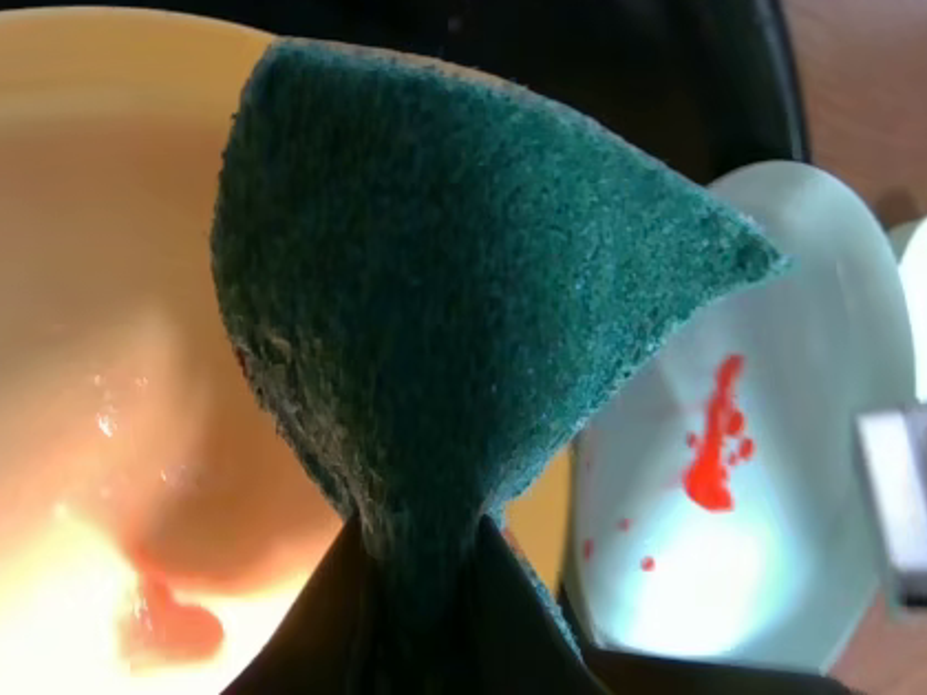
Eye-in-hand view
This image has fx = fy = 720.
From this photo, how wide is the green sponge in inches? Digits only.
2.1
